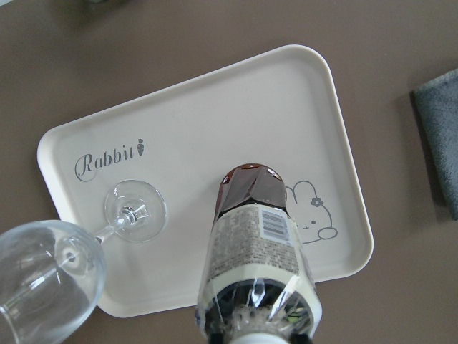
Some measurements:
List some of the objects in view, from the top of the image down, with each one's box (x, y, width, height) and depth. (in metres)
1. white tray: [38, 45, 335, 272]; 0.309 m
2. gray cloth: [413, 69, 45, 151]; 0.274 m
3. clear wine glass: [0, 181, 167, 163]; 0.186 m

